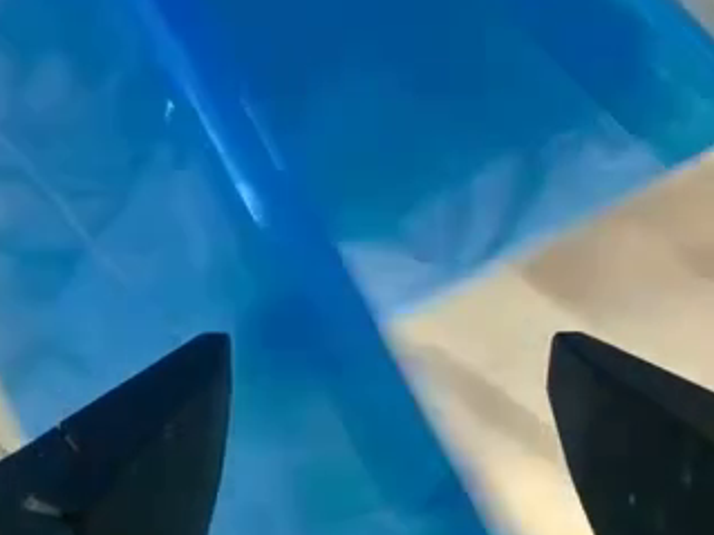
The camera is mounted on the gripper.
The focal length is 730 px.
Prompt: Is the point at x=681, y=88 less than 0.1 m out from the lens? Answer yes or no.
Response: no

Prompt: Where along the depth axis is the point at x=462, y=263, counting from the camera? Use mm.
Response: 189 mm

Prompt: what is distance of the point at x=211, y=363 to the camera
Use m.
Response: 0.095 m

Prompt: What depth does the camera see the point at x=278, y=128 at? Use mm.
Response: 167 mm

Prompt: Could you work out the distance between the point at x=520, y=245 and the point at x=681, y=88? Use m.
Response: 0.055 m

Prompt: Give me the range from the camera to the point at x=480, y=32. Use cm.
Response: 14.0 cm

